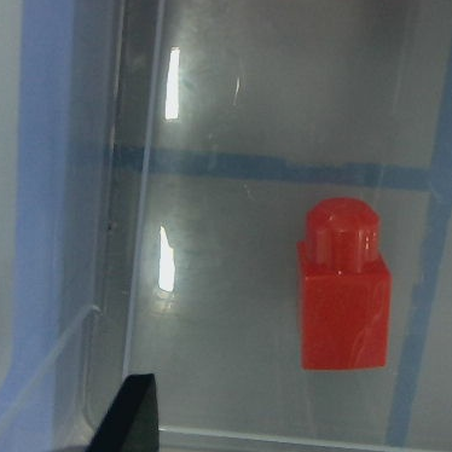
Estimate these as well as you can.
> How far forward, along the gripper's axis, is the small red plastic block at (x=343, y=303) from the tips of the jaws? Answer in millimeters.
~35 millimeters
